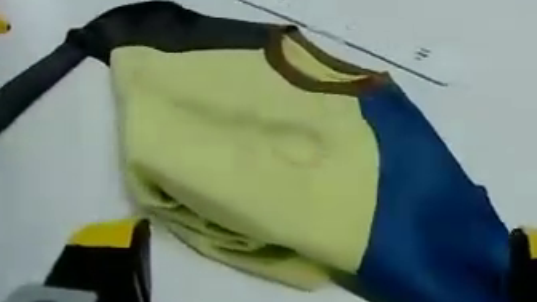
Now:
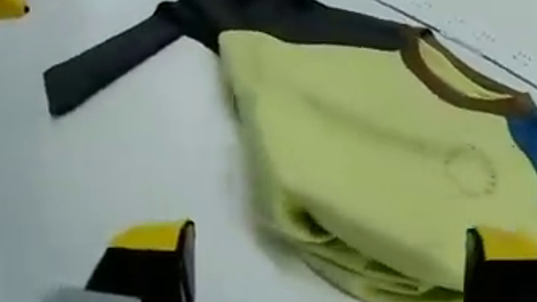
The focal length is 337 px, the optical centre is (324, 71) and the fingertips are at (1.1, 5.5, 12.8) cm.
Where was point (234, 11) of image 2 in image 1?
[127, 30]
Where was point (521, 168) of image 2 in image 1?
[362, 138]
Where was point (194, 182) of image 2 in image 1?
[93, 181]
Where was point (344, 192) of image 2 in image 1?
[196, 173]
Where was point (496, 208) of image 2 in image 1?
[332, 175]
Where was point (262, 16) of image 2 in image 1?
[150, 32]
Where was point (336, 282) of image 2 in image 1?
[189, 242]
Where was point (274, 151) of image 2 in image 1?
[140, 144]
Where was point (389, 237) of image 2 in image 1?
[228, 204]
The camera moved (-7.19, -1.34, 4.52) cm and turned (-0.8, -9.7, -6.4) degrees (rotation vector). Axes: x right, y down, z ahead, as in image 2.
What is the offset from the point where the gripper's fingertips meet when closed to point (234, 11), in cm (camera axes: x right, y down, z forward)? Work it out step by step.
Match in image 1: (127, 30)
Lens distortion: too large to triangulate
Depth by eye ≈ 32.9 cm
Right of the camera ≈ -9.2 cm
Down from the camera ≈ -6.1 cm
Offset = (right, down, depth) - fingertips = (-9.2, -6.1, 32.9) - (1.1, 5.5, 12.8) = (-10.3, -11.6, 20.1) cm
Between the fingers? no
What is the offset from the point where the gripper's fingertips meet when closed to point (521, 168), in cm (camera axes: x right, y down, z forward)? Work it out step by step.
Match in image 1: (362, 138)
Lens distortion: too large to triangulate
Depth by eye ≈ 20.7 cm
Right of the camera ≈ 14.3 cm
Down from the camera ≈ 7.0 cm
Offset = (right, down, depth) - fingertips = (14.3, 7.0, 20.7) - (1.1, 5.5, 12.8) = (13.2, 1.5, 7.9) cm
Between the fingers? no
